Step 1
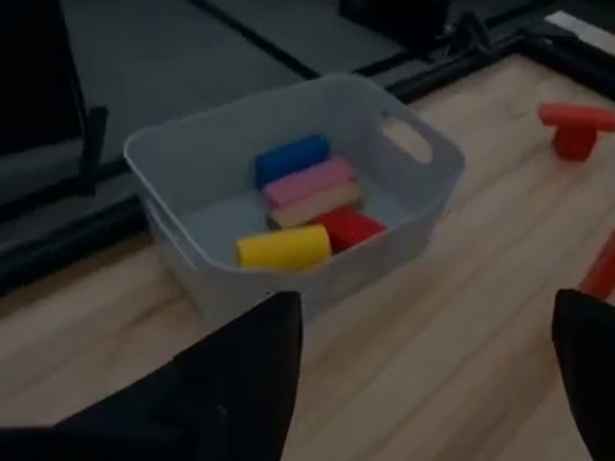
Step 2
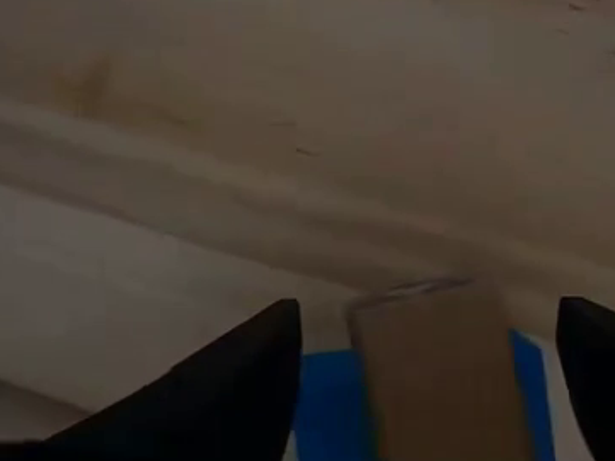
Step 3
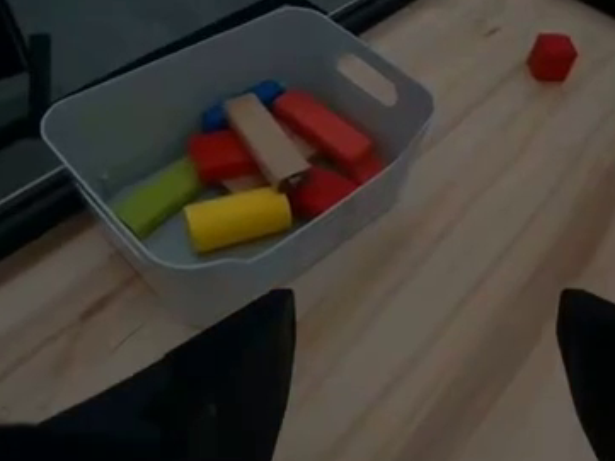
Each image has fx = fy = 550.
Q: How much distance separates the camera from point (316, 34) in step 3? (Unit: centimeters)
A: 38.3 centimeters
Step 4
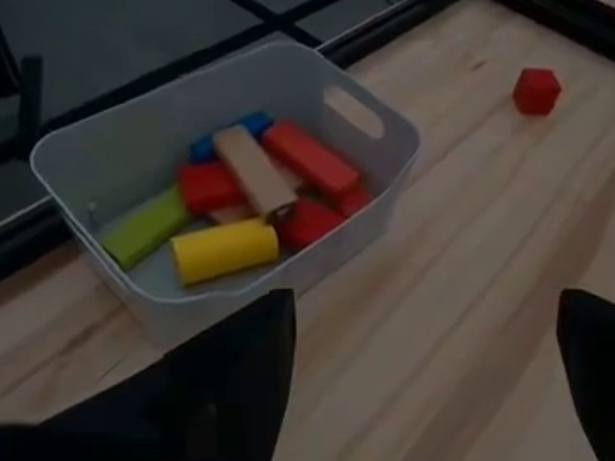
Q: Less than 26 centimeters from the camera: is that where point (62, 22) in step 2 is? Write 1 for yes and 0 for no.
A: 1
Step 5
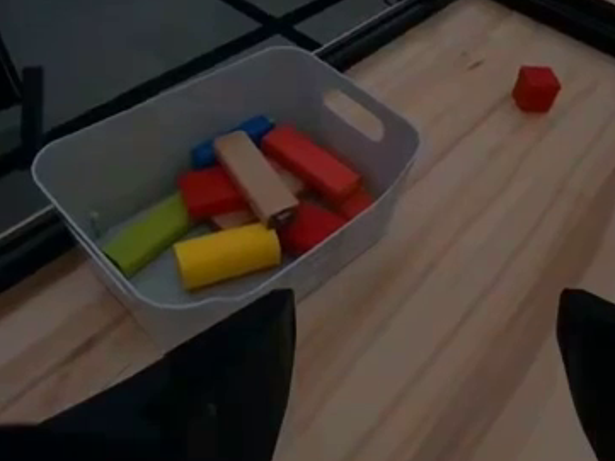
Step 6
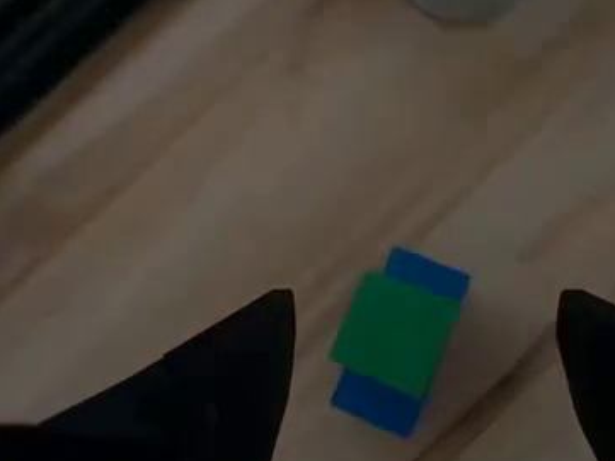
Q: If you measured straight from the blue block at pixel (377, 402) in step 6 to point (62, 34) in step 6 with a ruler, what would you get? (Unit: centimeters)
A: 22.3 centimeters
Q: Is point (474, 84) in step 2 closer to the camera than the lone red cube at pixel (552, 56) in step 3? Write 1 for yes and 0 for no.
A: 1
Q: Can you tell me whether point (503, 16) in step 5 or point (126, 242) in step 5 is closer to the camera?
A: Point (126, 242) in step 5
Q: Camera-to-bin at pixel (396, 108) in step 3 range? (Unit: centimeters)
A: 35.9 centimeters
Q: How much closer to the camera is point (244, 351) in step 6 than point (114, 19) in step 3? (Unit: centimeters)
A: 184.7 centimeters
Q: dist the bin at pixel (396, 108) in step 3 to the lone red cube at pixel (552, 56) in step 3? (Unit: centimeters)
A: 19.7 centimeters
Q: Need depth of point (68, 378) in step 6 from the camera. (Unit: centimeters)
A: 25.2 centimeters
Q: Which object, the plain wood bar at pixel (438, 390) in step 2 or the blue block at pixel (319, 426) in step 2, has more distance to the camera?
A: The blue block
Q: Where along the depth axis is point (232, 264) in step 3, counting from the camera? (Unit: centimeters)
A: 27.5 centimeters
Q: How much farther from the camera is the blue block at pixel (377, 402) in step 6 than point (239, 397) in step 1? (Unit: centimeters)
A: 11.8 centimeters
